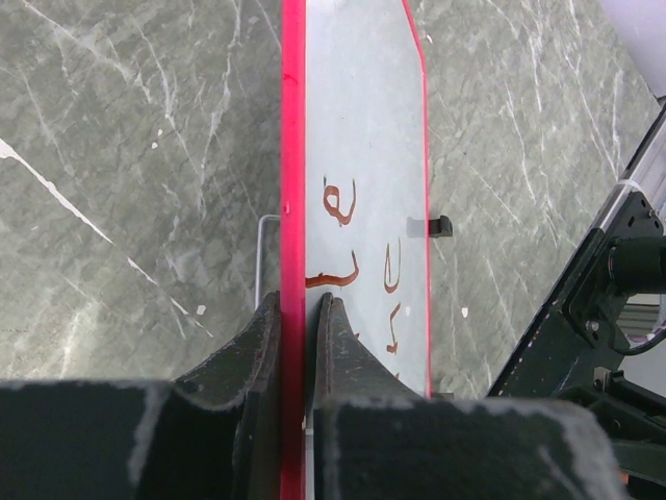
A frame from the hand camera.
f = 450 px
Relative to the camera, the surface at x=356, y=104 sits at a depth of nineteen centimetres.
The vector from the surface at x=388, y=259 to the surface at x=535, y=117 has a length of thirty-five centimetres.
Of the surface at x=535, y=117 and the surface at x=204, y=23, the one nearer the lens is the surface at x=204, y=23.
